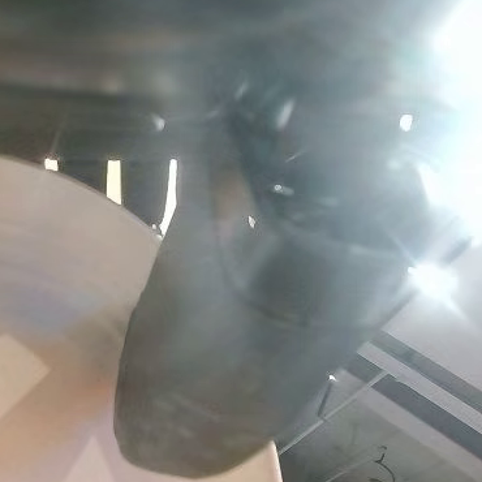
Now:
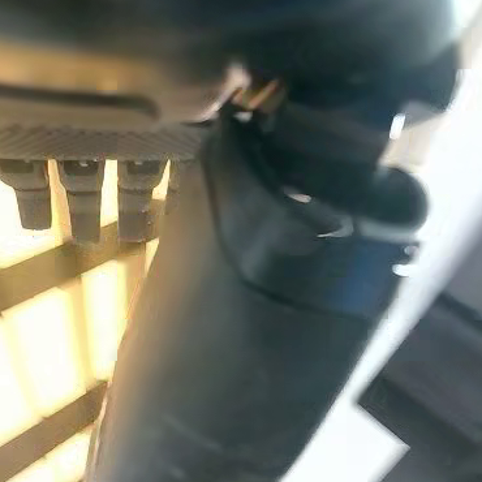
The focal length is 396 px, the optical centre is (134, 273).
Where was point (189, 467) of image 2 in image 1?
on the gripper
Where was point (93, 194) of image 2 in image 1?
moved
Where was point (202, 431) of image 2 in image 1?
on the gripper
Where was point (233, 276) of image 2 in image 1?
on the gripper
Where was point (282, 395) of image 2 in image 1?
on the gripper
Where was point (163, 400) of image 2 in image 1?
on the gripper
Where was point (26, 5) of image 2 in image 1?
on the gripper
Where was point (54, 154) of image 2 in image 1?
on the gripper
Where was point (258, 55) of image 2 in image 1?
on the gripper
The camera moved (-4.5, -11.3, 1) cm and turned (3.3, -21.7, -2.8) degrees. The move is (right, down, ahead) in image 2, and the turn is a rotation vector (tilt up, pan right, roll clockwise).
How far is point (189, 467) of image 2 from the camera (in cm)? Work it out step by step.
Same point in image 1: it moves with the camera, so can't triangulate
Estimated depth: about 6.8 cm
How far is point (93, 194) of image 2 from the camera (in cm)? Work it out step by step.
Same point in image 1: it moved, so can't triangulate
Estimated depth: about 13.2 cm
